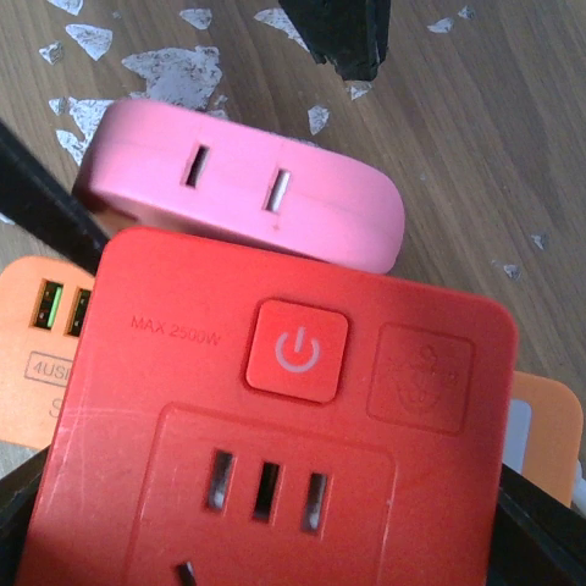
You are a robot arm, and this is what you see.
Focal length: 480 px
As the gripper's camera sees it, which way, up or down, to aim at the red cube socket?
up
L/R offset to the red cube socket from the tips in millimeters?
right by 3
